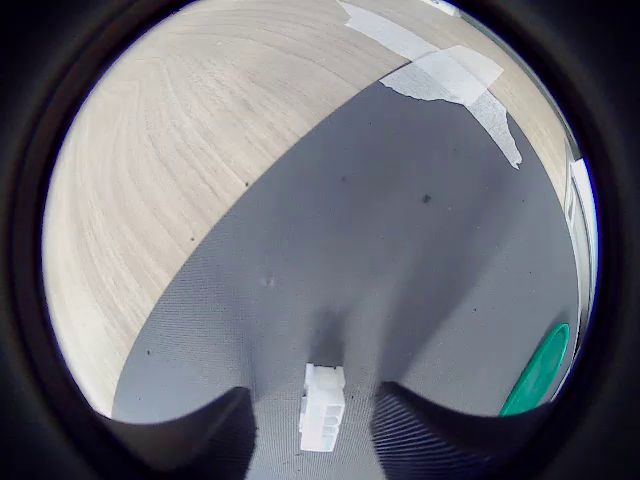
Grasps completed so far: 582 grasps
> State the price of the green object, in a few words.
Can't tell from the photo.
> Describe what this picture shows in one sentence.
A fisheye view shows a small white plastic piece between two dark gripper fingers on a grey mat, with a green object at the right and whitish tape holding the mat's corner to a wood-grain surface.
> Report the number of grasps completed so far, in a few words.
582 grasps
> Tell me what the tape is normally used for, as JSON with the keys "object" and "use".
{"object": "tape", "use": "sticking things together or holding them in place"}
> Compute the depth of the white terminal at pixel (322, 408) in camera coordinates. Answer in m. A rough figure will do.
about 0.06 meters
